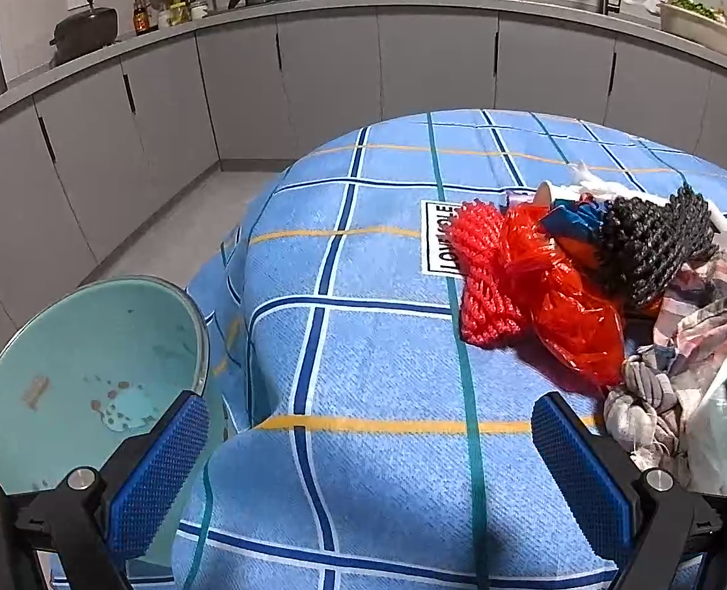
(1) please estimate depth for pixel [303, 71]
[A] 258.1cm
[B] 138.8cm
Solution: B
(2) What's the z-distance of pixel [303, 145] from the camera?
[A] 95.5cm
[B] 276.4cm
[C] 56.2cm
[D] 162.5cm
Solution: D
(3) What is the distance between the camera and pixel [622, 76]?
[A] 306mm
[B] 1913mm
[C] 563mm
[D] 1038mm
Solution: D
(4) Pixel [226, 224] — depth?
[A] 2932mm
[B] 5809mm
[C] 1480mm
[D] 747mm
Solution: C
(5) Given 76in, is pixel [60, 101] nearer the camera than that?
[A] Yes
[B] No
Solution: A
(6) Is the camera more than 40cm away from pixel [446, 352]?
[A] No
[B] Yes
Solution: A
